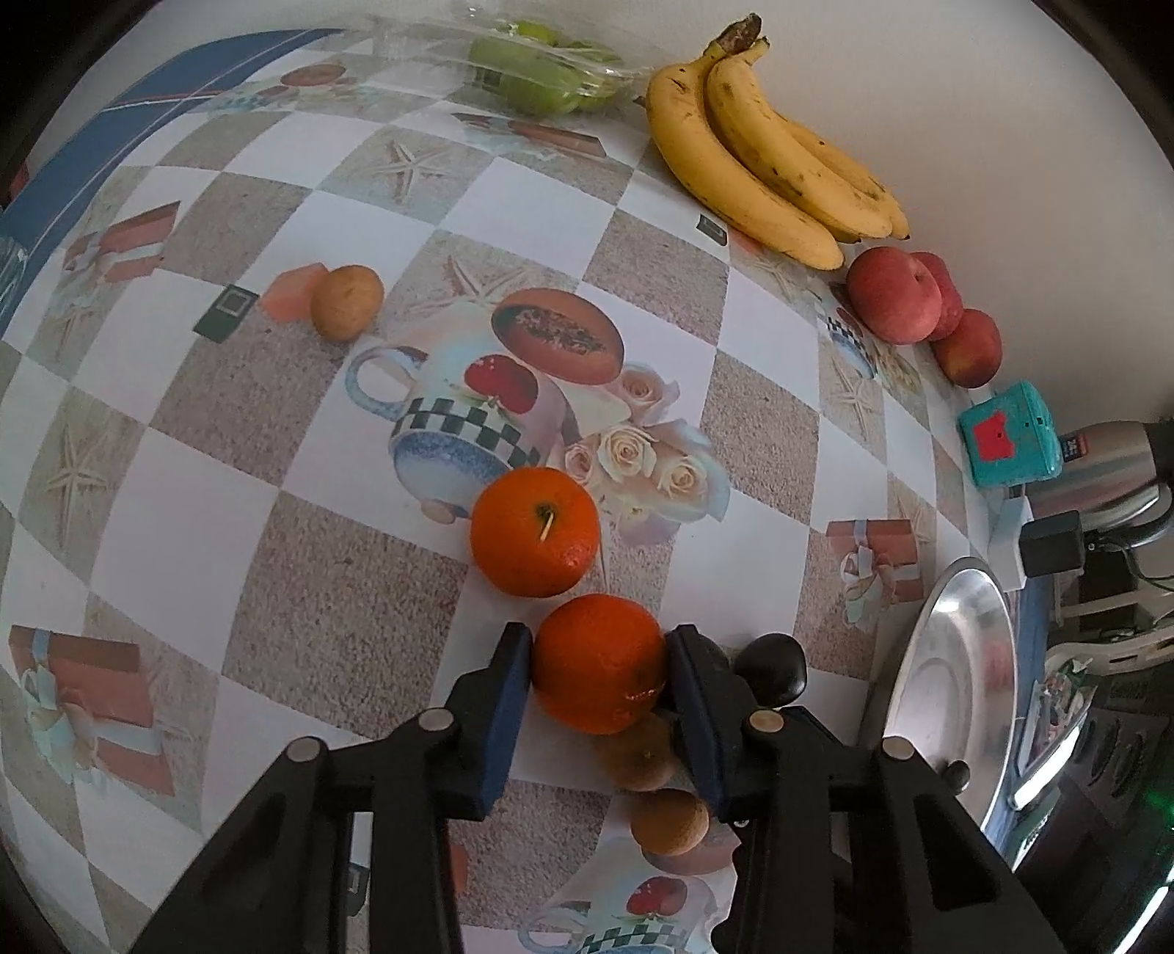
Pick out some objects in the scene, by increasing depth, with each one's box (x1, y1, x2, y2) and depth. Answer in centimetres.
- red peach: [626, 876, 688, 917]; 12.8 cm
- yellow banana bunch: [646, 14, 844, 270]; 19.6 cm
- red peach: [846, 246, 942, 344]; 22.5 cm
- red peach: [911, 252, 963, 341]; 25.7 cm

